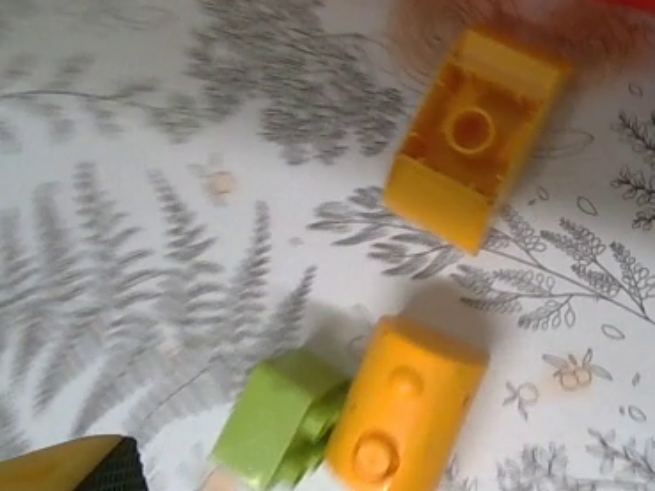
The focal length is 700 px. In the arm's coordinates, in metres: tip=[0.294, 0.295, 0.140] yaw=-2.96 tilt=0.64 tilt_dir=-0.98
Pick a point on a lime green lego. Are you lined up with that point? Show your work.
Lime green lego: pixel (290, 405)
Spot straight below the gripper: (513, 371)
Error right in the image ≈ -0.057 m
Error up in the image ≈ -0.006 m
Image right, in the arm's axes = (cos(yaw), sin(yaw)) = (cos(-2.96), sin(-2.96)) = (-0.984, -0.181)
Image up, in the arm's axes = (-sin(yaw), cos(yaw)) = (0.181, -0.984)
Move = error right × image right + error up × image up = -0.057 × (-0.984, -0.181) + (-0.006) × (0.181, -0.984) = (0.055, 0.016) m
New position = tip + move = (0.294, 0.295) + (0.055, 0.016) = (0.349, 0.311) m
Length of the move = √(0.055² + 0.016²) = 0.057 m
Lined up (within 0.02 m)? 0.057 ≥ 0.02, so no
